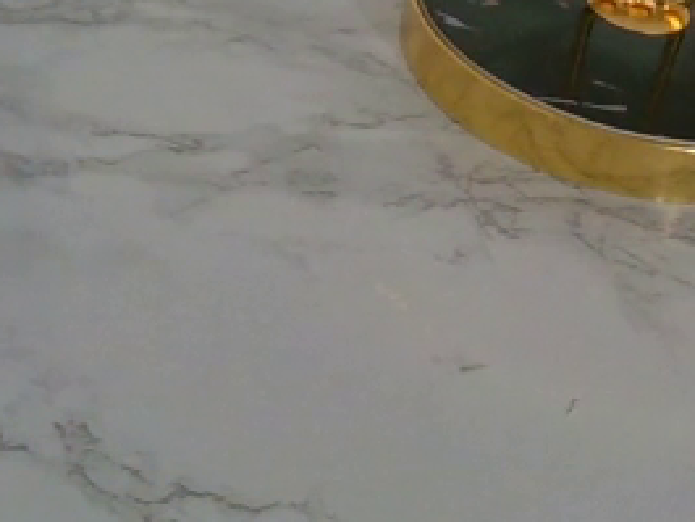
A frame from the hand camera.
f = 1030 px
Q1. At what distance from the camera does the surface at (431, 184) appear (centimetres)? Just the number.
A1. 28.9

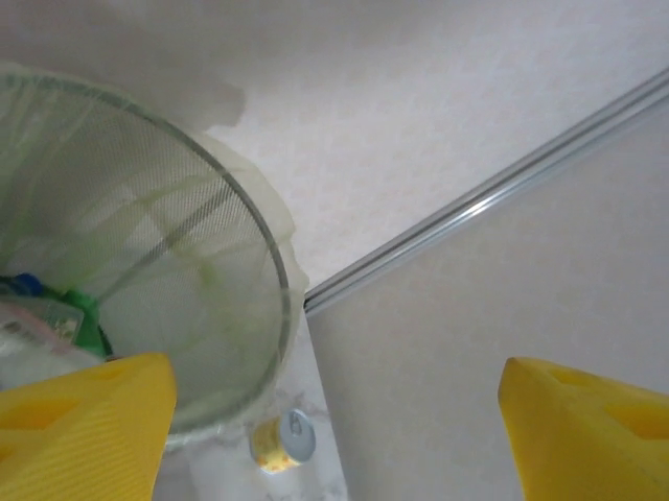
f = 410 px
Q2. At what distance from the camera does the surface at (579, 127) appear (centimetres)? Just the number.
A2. 64.0

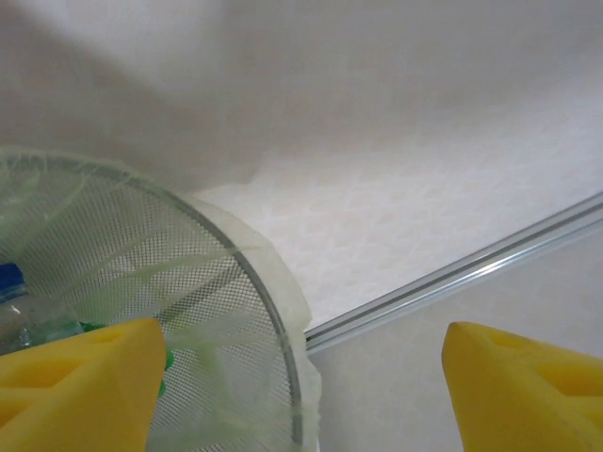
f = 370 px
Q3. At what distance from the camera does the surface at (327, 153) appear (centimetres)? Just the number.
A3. 37.0

